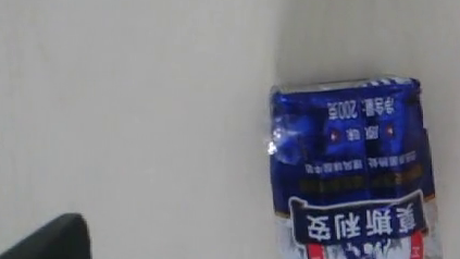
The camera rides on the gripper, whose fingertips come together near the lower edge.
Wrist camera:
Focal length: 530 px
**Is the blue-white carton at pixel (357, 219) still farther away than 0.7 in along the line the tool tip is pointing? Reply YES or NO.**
YES

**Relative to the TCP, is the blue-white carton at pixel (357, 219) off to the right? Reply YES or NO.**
YES

